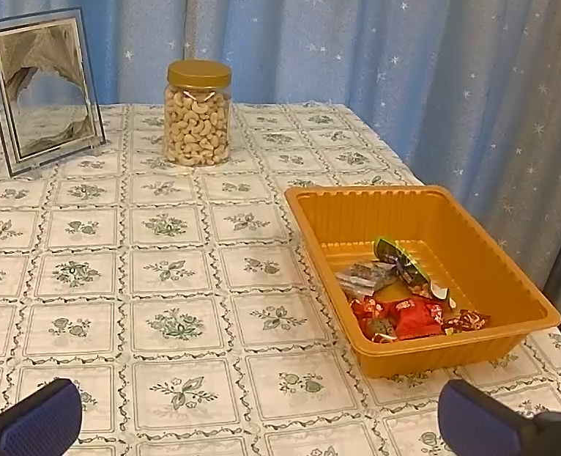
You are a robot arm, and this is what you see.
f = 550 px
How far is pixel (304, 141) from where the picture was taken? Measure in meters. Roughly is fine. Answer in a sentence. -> The estimated depth of pixel (304, 141) from the camera is 0.91 m.
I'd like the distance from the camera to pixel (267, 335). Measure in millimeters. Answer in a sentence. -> Pixel (267, 335) appears at a camera distance of 511 mm.
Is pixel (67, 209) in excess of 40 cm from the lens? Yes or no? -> Yes
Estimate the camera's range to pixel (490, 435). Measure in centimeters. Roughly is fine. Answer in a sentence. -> The estimated depth of pixel (490, 435) from the camera is 11 cm.
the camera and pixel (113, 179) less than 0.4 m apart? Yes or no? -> No
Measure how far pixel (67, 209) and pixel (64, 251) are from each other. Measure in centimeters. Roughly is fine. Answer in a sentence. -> The 3D distance between pixel (67, 209) and pixel (64, 251) comes to 9 cm.
